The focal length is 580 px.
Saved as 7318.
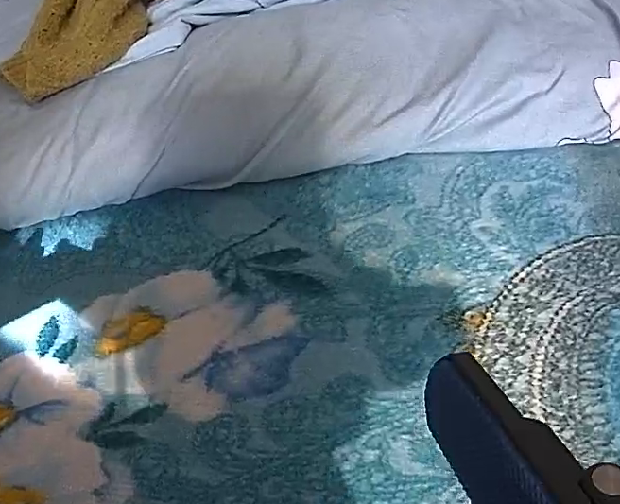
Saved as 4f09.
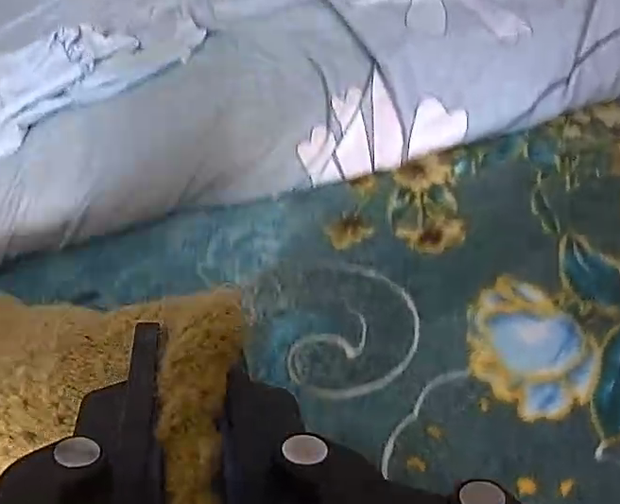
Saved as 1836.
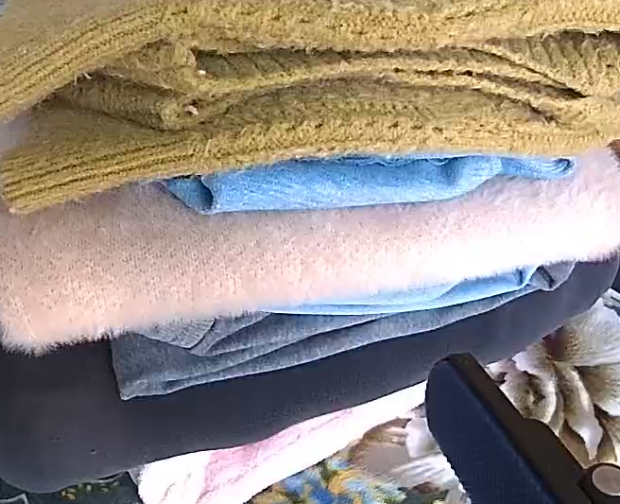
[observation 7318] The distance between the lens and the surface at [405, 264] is 24 centimetres.
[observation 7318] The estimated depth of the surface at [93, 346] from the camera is 24 centimetres.
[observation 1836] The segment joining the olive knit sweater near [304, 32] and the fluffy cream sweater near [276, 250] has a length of 8 centimetres.
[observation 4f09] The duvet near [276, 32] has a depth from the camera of 46 centimetres.
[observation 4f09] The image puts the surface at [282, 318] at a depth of 34 centimetres.
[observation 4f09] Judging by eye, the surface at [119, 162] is 41 centimetres from the camera.
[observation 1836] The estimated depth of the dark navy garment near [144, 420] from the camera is 26 centimetres.
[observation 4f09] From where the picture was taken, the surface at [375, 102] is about 39 centimetres away.
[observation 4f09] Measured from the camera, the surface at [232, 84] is 43 centimetres away.
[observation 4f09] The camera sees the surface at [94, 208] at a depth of 40 centimetres.
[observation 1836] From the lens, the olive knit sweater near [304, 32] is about 16 centimetres away.
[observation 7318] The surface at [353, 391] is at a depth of 20 centimetres.
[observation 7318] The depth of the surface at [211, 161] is 28 centimetres.
